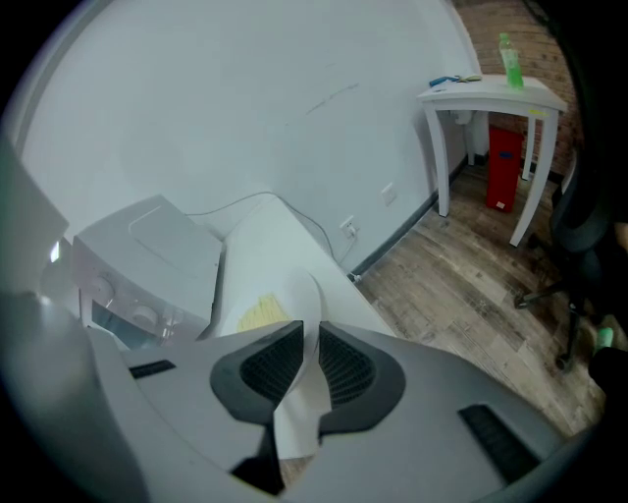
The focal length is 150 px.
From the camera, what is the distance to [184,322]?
0.175 metres

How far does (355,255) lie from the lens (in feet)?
2.805

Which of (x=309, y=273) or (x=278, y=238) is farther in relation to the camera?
(x=278, y=238)

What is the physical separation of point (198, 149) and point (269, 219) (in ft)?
1.182

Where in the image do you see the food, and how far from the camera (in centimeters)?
(263,313), 15.3 centimeters

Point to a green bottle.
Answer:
(507,60)

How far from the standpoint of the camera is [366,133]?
51.0 cm

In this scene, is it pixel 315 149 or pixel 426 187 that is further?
pixel 426 187

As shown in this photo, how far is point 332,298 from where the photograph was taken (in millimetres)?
130

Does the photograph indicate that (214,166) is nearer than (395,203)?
Yes

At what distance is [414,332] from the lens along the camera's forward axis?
24.15 inches

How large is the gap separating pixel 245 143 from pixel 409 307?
103.1 cm

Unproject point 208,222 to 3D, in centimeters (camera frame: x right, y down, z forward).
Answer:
(-38.6, -10.8, 47.8)

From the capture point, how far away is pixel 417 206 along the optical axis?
33.78 inches

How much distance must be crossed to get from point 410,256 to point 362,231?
381 mm

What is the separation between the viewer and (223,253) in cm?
40.6

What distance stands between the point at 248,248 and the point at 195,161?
0.375 m

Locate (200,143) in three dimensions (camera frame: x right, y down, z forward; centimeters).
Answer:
(-35.8, -34.3, 34.3)

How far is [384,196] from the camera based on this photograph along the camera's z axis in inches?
28.12
